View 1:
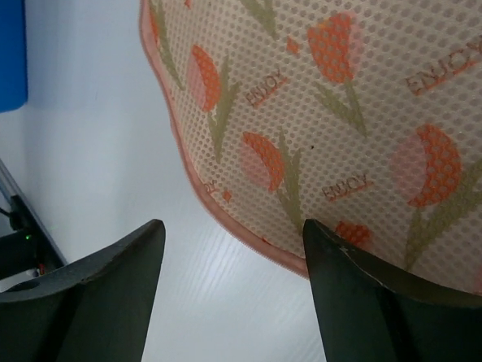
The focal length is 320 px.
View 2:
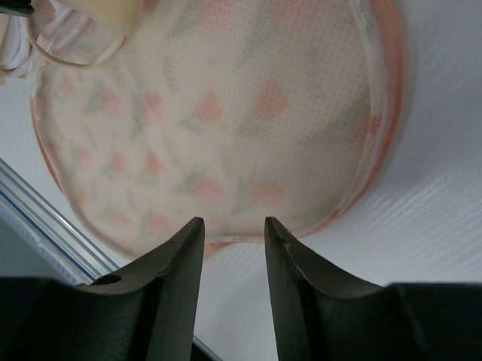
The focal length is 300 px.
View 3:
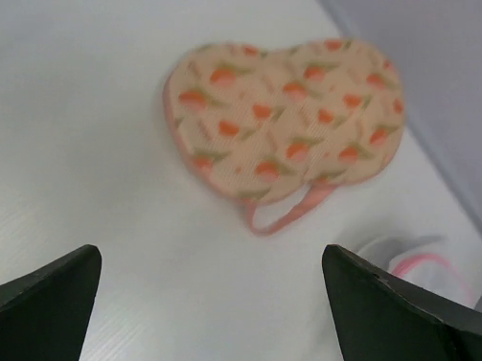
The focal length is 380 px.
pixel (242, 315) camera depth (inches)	16.1
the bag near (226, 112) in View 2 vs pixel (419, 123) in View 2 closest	pixel (419, 123) in View 2
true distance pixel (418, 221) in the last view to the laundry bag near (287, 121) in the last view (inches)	10.4
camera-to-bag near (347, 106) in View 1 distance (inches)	4.9
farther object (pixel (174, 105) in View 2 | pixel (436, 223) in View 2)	pixel (174, 105) in View 2
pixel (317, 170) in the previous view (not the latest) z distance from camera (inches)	6.2
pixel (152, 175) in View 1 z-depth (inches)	9.9
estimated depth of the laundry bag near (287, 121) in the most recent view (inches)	16.7
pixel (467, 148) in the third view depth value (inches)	21.3
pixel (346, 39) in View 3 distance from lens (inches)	19.5
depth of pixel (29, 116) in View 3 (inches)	13.9
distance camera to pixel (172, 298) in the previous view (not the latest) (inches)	3.1
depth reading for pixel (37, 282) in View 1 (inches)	3.0
